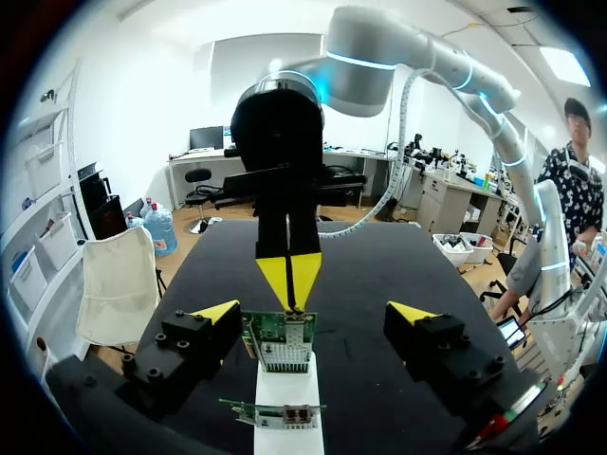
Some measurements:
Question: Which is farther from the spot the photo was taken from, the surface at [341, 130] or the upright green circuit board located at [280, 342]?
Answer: Farther: the surface at [341, 130]

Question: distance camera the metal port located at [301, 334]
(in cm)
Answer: The depth is 15.8 centimetres.

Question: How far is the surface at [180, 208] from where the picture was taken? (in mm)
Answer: The camera is 2451 millimetres from the surface at [180, 208].

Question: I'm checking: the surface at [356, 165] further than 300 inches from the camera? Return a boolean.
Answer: false

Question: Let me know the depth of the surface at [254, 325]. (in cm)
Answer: About 15.2 centimetres from the camera.

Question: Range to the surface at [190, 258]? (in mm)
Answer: About 416 millimetres.

